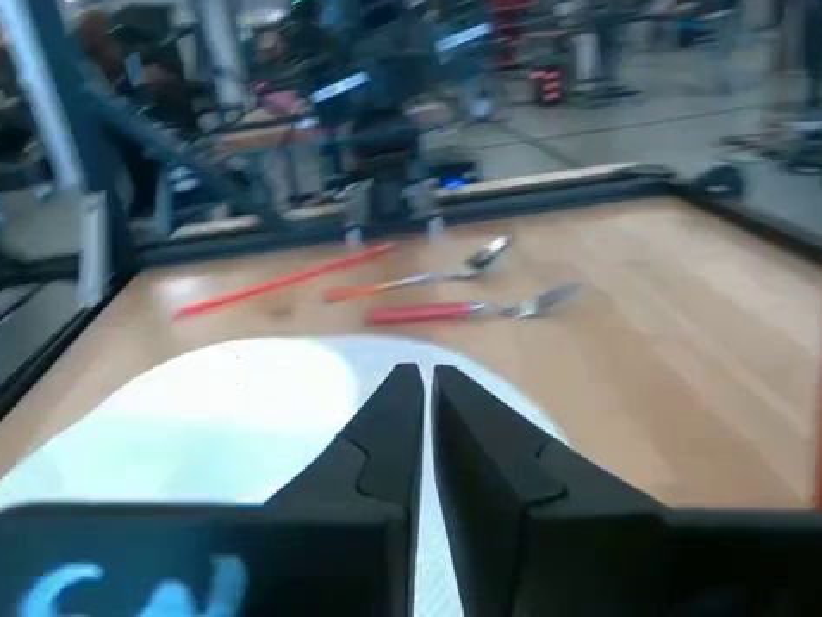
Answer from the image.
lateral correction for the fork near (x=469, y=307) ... right
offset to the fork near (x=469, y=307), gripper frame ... right by 77 mm; down by 127 mm; forward by 383 mm
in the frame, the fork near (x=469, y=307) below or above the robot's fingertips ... above
